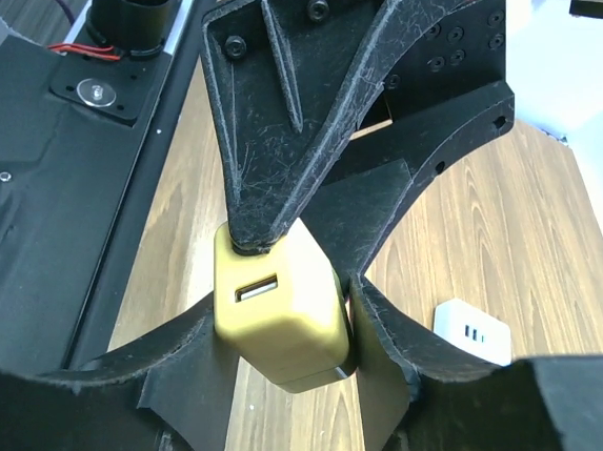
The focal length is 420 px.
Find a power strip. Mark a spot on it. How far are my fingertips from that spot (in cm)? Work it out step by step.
Where the fingertips would meet: at (296, 284), depth ~ 14.9 cm
Power strip: at (471, 330), depth ~ 40.5 cm
Forward = object depth - fingertip depth = 40.5 - 14.9 = 25.6 cm
Right of the fingertips ~ 16.2 cm
Down from the fingertips ~ 7.8 cm
Straight-line distance = sqrt(forward**2 + right**2 + down**2) = sqrt(25.6**2 + 16.2**2 + 7.8**2) = 31.3 cm
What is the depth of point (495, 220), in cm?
56.1
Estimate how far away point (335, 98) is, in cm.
12.0
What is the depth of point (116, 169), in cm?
33.9
